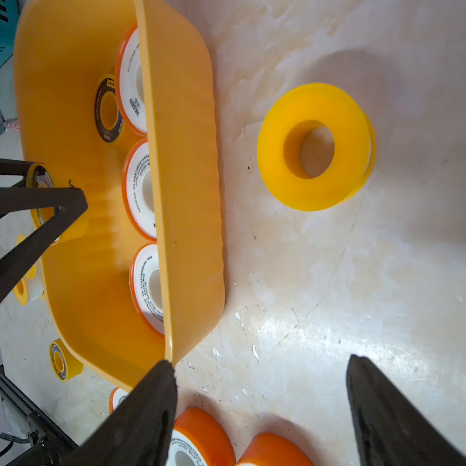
Q1. Where is the plain yellow spool at pixel (x=271, y=169) left-right relative to the gripper fingers, and how far in millimeters? No need to be exact. Say it as you would aloud.
A1. Right: three millimetres

Q2. Is the gripper going to be short of the plain yellow spool at pixel (x=271, y=169) even after moving 50 millimetres in the direction it points? Reply YES or NO.
A2. YES

Q3. In the end effector frame, what up/down move lines me up with the plain yellow spool at pixel (x=271, y=169) in millimeters? No need to be exact. Say it as you would aloud.
A3. Up: fifty millimetres

